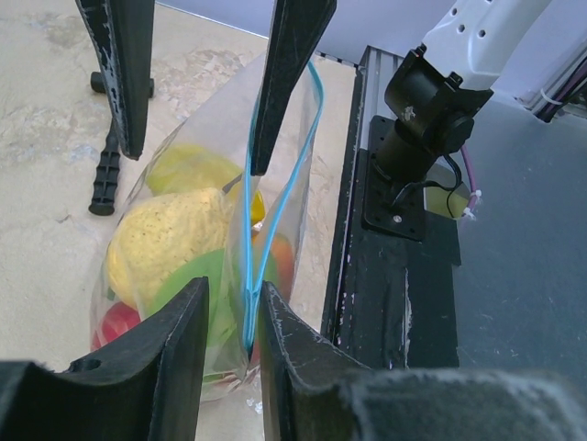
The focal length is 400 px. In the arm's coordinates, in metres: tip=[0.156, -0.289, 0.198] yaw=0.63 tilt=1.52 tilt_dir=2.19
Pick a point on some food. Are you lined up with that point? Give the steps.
Food: at (173, 229)
Going straight down, the gripper lands at: (201, 410)
Error right in the picture ≈ -0.030 m
Error up in the picture ≈ 0.068 m
Picture right, in the arm's axes = (cos(yaw), sin(yaw)) = (cos(0.63), sin(0.63)) = (0.808, 0.589)
Picture up, in the arm's axes = (-sin(yaw), cos(yaw)) = (-0.589, 0.808)
Move = error right × picture right + error up × picture up = -0.030 × (0.808, 0.589) + 0.068 × (-0.589, 0.808) = (-0.064, 0.037) m
Goal = tip + move = (0.156, -0.289) + (-0.064, 0.037) = (0.092, -0.252) m
Length of the move = √((-0.064)² + 0.037²) = 0.074 m
Lined up (within 0.02 m)? 0.074 ≥ 0.02, so no
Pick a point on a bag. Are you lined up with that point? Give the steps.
Bag: at (200, 229)
Going straight down, the gripper lands at: (201, 410)
Error right in the picture ≈ -0.014 m
Error up in the picture ≈ 0.069 m
Picture right, in the arm's axes = (cos(yaw), sin(yaw)) = (cos(0.63), sin(0.63)) = (0.808, 0.589)
Picture up, in the arm's axes = (-sin(yaw), cos(yaw)) = (-0.589, 0.808)
Move = error right × picture right + error up × picture up = -0.014 × (0.808, 0.589) + 0.069 × (-0.589, 0.808) = (-0.052, 0.048) m
Goal = tip + move = (0.156, -0.289) + (-0.052, 0.048) = (0.104, -0.241) m
Length of the move = √((-0.052)² + 0.048²) = 0.071 m
Lined up (within 0.02 m)? 0.071 ≥ 0.02, so no
